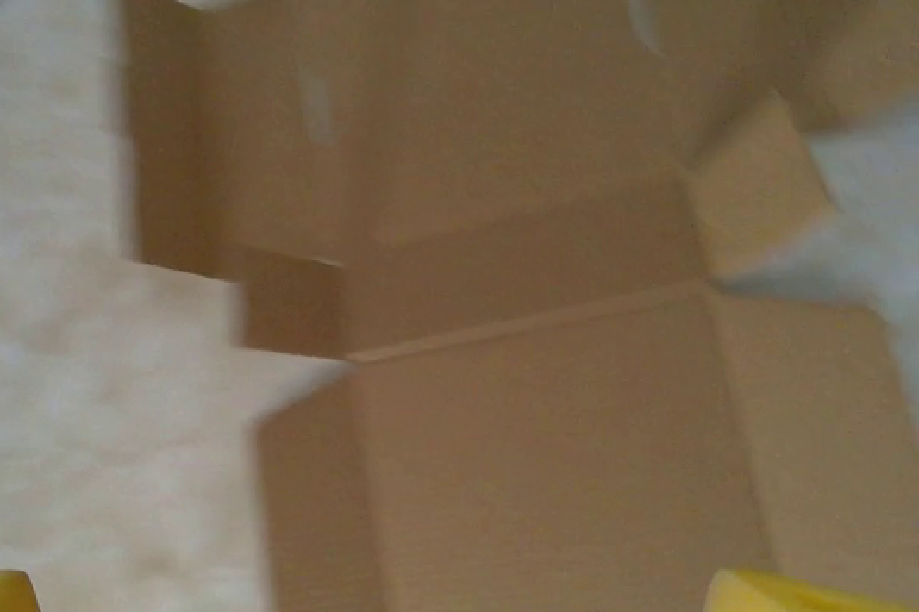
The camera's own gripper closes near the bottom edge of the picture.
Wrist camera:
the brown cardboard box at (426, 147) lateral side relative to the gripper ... Right.
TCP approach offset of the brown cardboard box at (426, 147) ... 0.241 meters.
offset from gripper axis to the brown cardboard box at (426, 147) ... Right: 0.027 meters and up: 0.022 meters.
